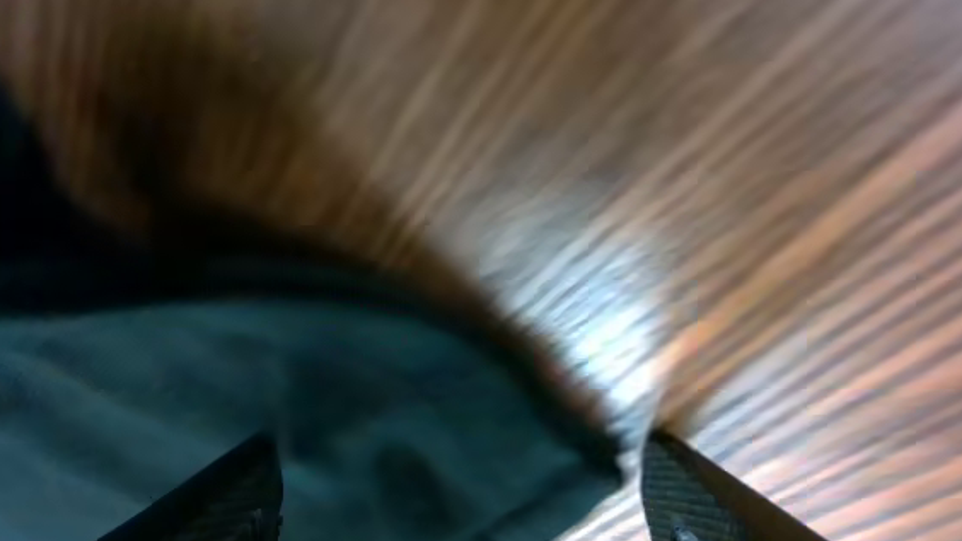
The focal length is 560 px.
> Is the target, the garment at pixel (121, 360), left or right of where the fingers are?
left
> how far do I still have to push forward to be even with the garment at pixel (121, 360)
6 mm
